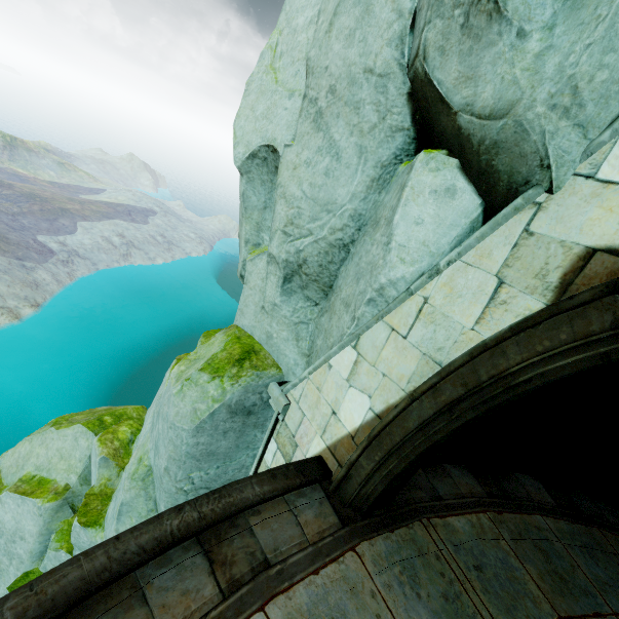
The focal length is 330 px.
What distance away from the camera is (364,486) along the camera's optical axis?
3315 millimetres

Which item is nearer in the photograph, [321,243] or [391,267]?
[391,267]

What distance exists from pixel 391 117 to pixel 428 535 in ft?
14.4

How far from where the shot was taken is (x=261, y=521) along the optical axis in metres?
3.02

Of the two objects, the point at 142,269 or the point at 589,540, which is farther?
the point at 142,269

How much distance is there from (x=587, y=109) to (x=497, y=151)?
527mm

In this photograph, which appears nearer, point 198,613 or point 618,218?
point 618,218

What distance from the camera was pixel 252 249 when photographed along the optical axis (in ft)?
20.1

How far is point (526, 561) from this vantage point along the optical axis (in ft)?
12.0

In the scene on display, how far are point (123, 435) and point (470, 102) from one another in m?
9.19

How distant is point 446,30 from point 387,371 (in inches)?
111

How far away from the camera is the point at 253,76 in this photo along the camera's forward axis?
5.81m

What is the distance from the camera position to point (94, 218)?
139ft

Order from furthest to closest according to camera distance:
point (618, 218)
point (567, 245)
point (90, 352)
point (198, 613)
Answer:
point (90, 352)
point (198, 613)
point (567, 245)
point (618, 218)

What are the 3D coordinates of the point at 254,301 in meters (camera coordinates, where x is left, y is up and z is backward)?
(0.96, 0.15, -5.77)

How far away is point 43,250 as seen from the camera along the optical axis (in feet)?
108

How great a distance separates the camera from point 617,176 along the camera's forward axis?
1.90 m

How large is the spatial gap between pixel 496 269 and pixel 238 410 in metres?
4.26

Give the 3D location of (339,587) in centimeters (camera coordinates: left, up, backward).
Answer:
(-25, -231, -276)

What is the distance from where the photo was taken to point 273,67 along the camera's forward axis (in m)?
5.42

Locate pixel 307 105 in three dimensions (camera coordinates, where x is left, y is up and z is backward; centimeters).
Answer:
(2, 258, -410)

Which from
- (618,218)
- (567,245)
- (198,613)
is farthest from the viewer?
(198,613)

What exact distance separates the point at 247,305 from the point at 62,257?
38.1 m
